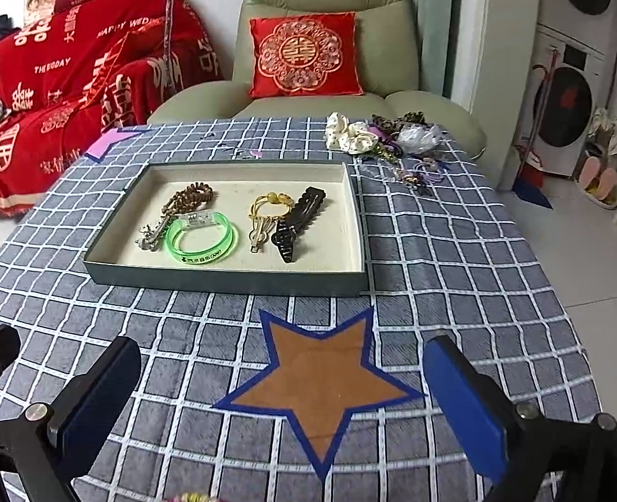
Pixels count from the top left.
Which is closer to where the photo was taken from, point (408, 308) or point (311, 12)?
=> Point (408, 308) is closer.
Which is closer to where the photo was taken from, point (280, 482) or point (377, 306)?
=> Point (280, 482) is closer.
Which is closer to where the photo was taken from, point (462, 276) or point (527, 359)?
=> Point (527, 359) is closer.
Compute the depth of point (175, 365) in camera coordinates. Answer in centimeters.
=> The depth is 25.9 cm.
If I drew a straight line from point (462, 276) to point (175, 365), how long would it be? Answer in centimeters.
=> Approximately 30.5 cm.
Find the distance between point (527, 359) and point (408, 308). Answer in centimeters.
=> About 13.6 cm.
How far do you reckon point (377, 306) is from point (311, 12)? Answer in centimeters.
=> ~130.8 cm
